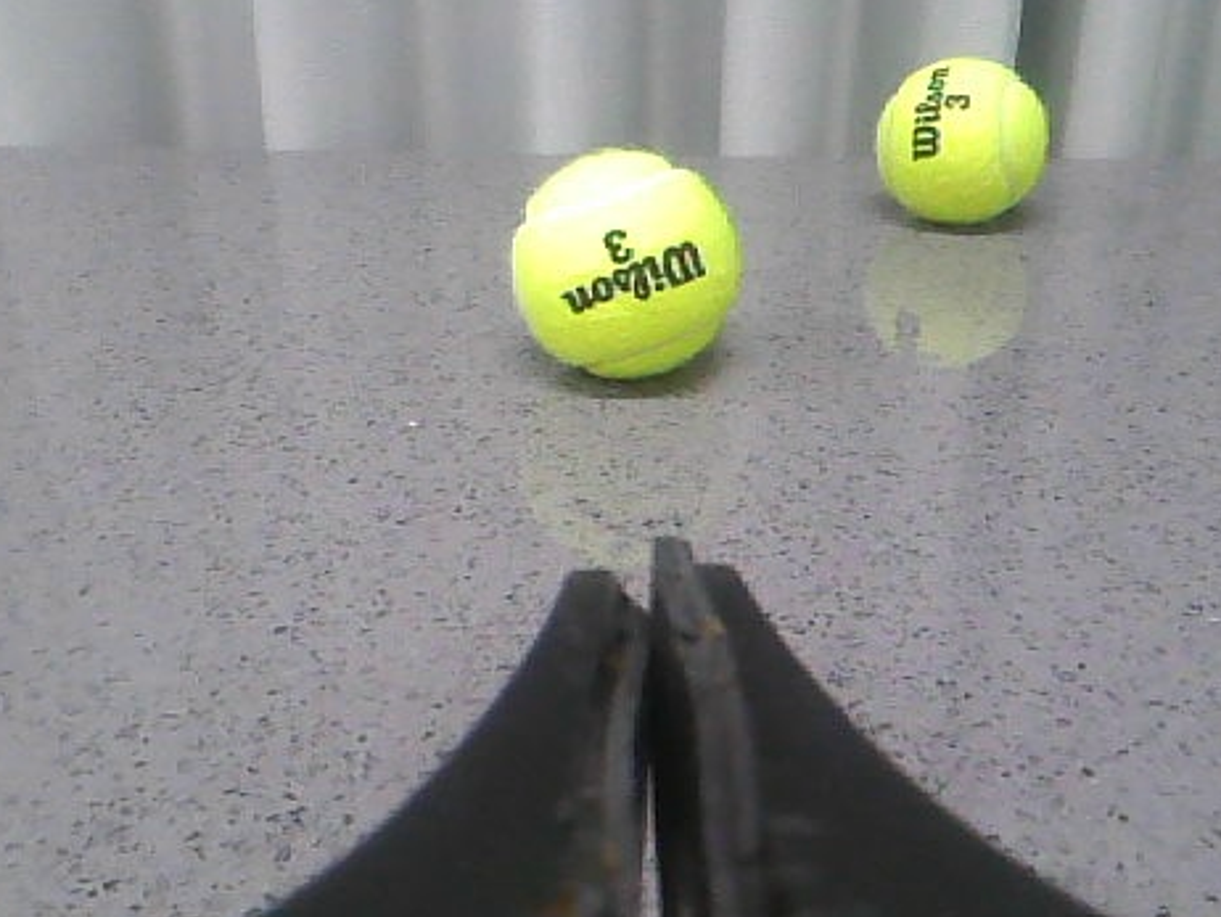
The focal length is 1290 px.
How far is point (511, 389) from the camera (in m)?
0.386
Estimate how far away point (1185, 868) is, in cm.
21.3
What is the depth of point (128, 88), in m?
0.664
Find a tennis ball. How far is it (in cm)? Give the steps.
Pixel: (627, 252)
Edge pixels: (514, 262), (741, 262)
Size in the image = 741 - 514 = 227 px
Physical size ~ 6.6 cm
Depth = focal length * physical size / size in the image = 1290 * 6.6 / 227 = 37.5 cm
